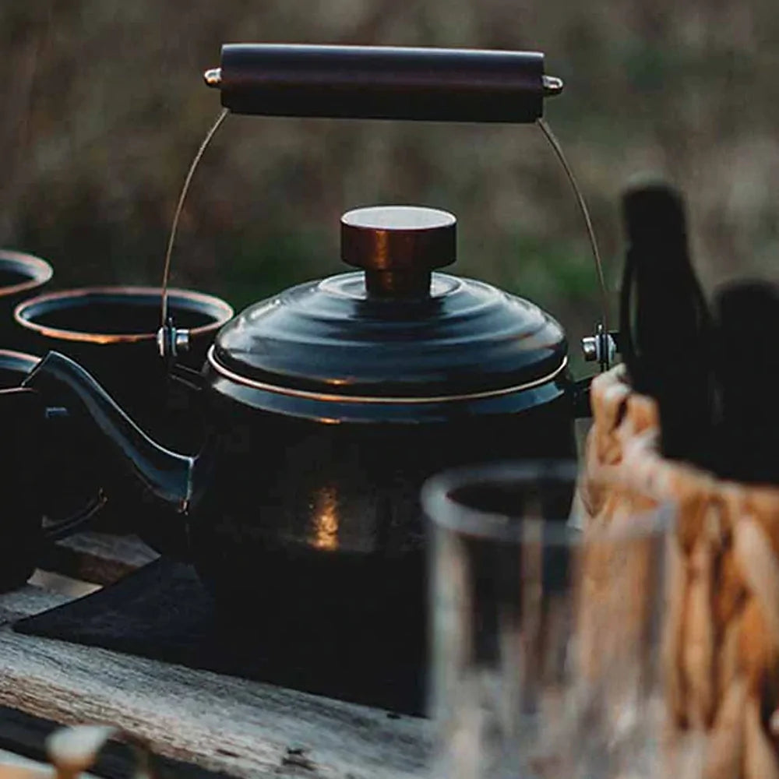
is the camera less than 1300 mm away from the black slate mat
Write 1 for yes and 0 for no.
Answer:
1
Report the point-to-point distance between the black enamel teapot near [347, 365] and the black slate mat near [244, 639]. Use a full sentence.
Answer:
Taking depth into account, the black enamel teapot near [347, 365] and the black slate mat near [244, 639] are 128 mm apart.
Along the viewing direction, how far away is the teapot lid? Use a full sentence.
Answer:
Looking through the camera, the teapot lid is about 964 mm away.
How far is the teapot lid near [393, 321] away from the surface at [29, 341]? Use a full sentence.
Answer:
The direct distance between the teapot lid near [393, 321] and the surface at [29, 341] works out to 245 mm.
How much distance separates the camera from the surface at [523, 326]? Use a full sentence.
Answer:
The z-distance from the camera to the surface at [523, 326] is 986 mm.
